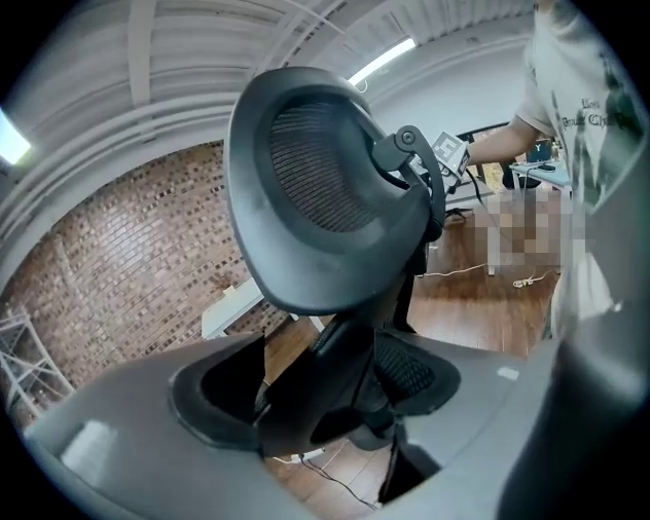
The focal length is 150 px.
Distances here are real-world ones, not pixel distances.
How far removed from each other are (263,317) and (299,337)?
0.481m

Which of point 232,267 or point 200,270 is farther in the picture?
point 232,267

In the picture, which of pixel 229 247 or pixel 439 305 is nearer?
pixel 439 305

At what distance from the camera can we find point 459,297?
1044 mm

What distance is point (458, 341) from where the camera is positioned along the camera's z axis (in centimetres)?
77.5

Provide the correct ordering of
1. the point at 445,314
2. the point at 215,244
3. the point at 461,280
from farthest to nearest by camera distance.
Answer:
the point at 215,244 > the point at 461,280 > the point at 445,314

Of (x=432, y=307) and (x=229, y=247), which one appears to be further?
(x=229, y=247)

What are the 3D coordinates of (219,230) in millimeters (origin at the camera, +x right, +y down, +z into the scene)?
(-1089, -302, 1406)

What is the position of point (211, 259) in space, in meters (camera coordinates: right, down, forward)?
(-1.133, -0.003, 1.344)

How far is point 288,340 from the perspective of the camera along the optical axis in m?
1.623

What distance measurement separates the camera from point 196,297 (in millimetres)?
1229

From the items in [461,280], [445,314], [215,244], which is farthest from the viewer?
[215,244]

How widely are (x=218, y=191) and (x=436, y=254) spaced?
8.671 ft

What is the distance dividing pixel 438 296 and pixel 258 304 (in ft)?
6.013

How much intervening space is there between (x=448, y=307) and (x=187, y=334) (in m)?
2.355

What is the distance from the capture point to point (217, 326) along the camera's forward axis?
2.951 feet

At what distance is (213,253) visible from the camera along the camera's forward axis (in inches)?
53.56

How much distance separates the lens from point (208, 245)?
1.328m

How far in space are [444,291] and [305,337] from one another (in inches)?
57.35

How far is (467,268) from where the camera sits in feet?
4.041

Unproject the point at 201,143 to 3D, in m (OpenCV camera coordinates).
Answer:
(-1.397, -1.319, 1.207)

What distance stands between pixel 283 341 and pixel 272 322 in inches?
10.59

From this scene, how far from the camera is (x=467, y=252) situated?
4.622 feet
